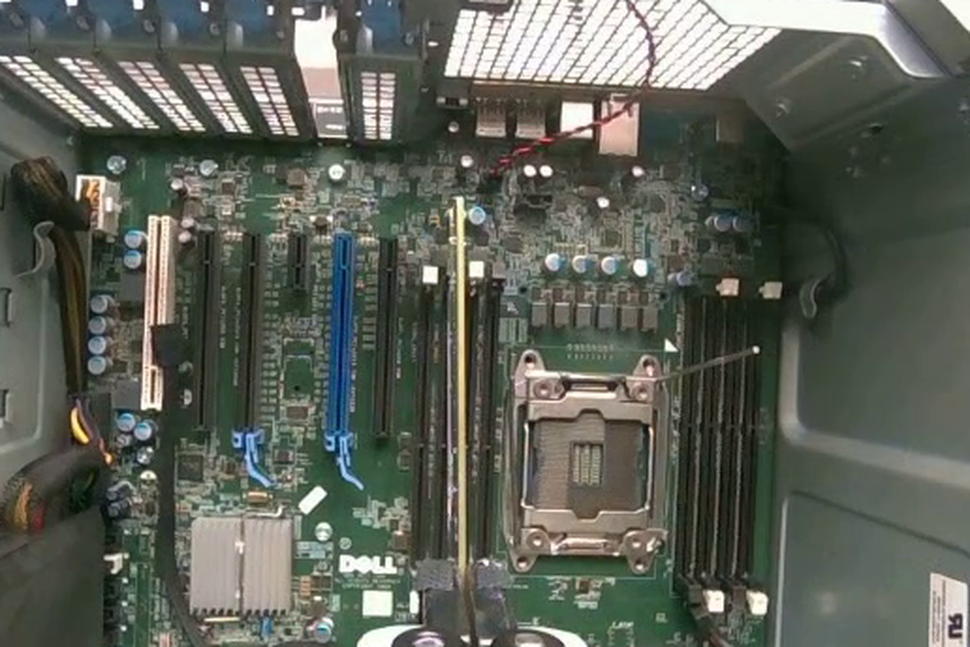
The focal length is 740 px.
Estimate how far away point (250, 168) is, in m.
0.340
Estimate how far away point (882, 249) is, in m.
0.287
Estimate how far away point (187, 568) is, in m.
0.339
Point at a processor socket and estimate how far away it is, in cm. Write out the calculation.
Pixel: (585, 431)
Endpoints: (585, 555), (588, 374)
Size in the image = sqrt((588 - 585)^2 + (555 - 374)^2) = 181 px
True size ≈ 8.4 cm
Distance = focal length * true size / size in the image = 740 * 8.4 / 181 = 34.3 cm
